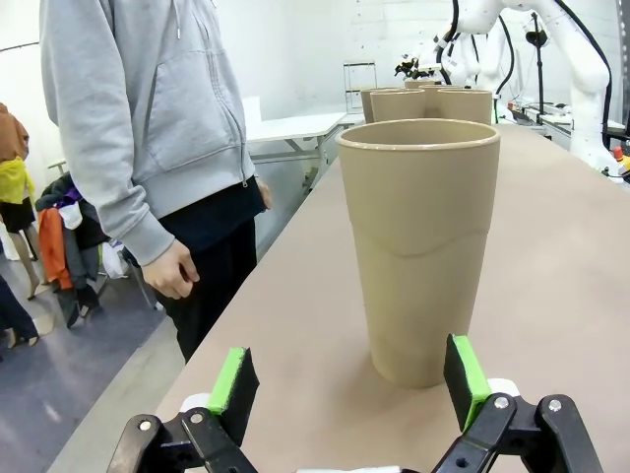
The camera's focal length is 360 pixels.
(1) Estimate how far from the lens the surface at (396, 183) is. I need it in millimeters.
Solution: Approximately 152 mm
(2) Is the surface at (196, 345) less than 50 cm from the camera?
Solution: No
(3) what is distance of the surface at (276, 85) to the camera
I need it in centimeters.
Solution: Approximately 286.2 cm
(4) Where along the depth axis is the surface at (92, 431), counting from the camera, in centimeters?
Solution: Approximately 115.0 cm
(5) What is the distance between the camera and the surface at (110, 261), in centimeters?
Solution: Approximately 177.2 cm
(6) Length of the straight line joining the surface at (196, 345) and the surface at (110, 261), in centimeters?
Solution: Approximately 136.0 cm
